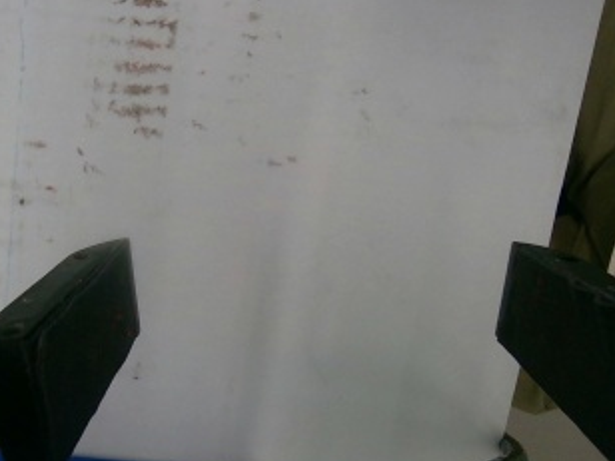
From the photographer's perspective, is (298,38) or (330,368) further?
(330,368)

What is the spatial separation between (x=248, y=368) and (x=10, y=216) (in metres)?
0.155

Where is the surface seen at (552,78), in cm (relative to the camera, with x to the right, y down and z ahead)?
(13.3, -8.3, 24.6)

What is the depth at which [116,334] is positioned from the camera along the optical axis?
85 millimetres

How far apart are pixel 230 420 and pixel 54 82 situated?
209 millimetres

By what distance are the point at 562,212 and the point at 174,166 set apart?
0.349 meters

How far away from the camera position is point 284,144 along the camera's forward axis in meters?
0.233

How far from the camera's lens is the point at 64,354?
0.065 m

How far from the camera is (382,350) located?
25.3 cm

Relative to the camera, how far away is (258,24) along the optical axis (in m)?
0.224

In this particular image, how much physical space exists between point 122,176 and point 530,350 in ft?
0.671

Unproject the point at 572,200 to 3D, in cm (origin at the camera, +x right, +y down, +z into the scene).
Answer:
(23.3, -2.7, 40.1)

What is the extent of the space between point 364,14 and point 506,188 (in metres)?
0.122

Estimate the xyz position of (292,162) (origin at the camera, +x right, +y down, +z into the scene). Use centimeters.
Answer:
(-0.9, -3.7, 23.5)

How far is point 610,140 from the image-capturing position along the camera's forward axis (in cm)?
36.4

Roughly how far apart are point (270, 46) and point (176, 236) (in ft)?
0.369

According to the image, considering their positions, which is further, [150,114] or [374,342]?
[374,342]

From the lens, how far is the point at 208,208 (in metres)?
0.232

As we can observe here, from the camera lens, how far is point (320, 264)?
0.797 ft

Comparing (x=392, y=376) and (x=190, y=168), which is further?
(x=392, y=376)

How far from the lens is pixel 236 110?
0.749 feet
